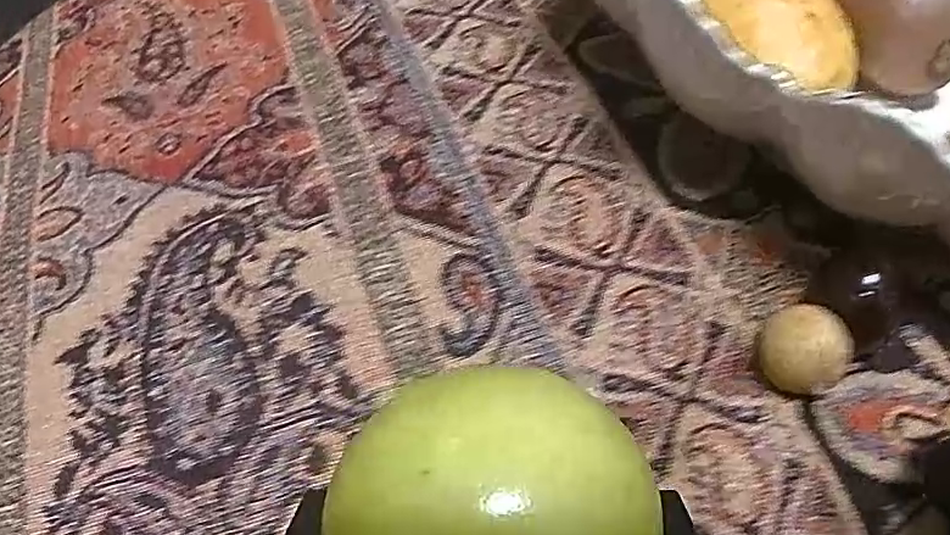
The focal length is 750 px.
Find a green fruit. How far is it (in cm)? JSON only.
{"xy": [495, 510], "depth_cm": 8.6}
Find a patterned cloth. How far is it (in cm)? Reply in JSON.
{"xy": [325, 151], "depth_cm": 21.6}
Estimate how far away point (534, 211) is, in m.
0.206
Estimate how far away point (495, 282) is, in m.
0.191
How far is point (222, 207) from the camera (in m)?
0.201
